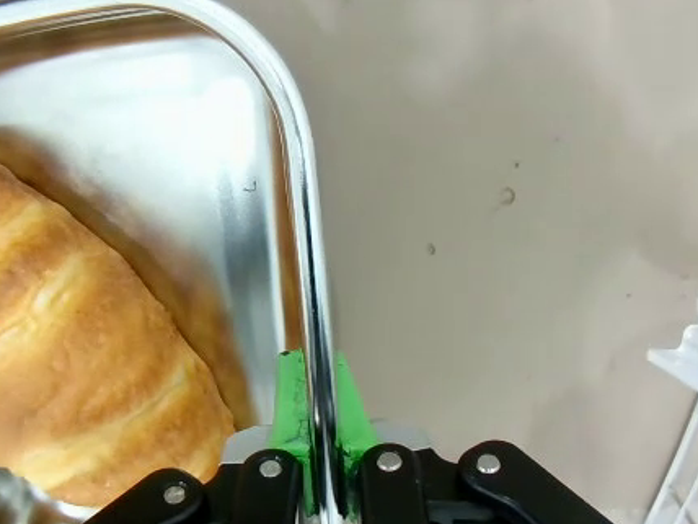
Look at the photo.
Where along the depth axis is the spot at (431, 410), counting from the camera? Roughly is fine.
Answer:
Approximately 19 centimeters
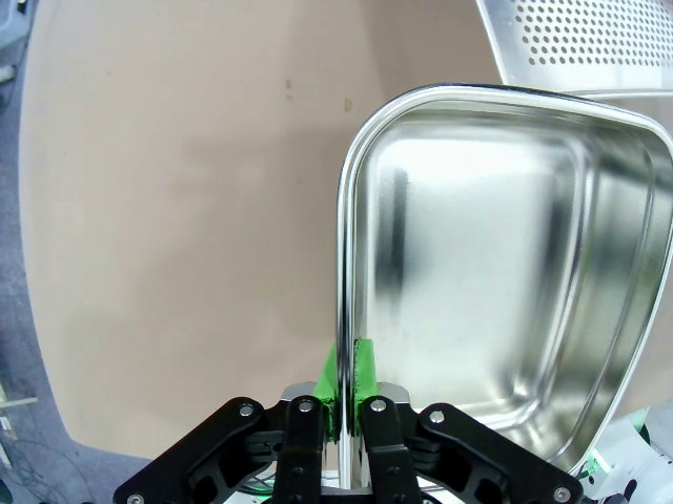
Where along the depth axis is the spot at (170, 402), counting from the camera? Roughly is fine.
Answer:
Approximately 38 centimeters
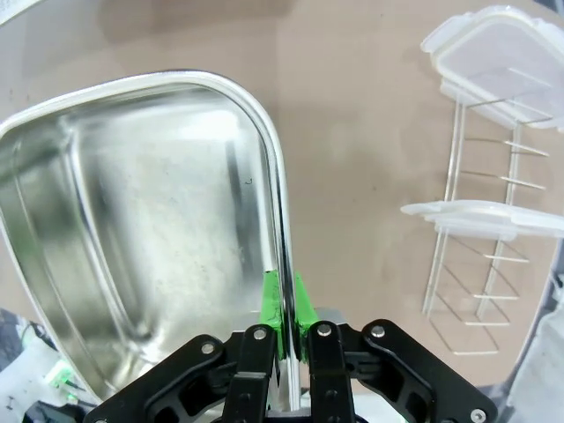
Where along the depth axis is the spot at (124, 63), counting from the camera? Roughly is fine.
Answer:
Approximately 35 centimeters
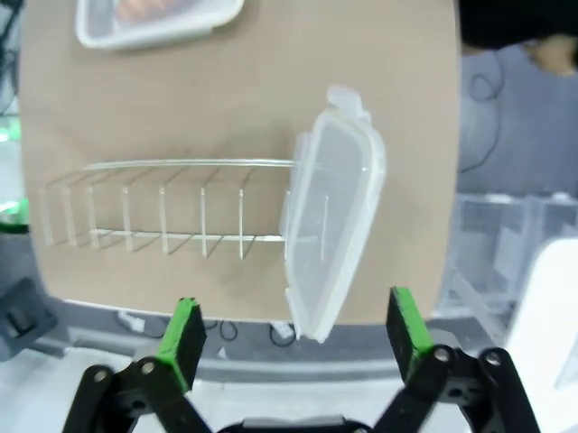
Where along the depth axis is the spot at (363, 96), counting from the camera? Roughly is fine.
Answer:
Approximately 33 centimeters
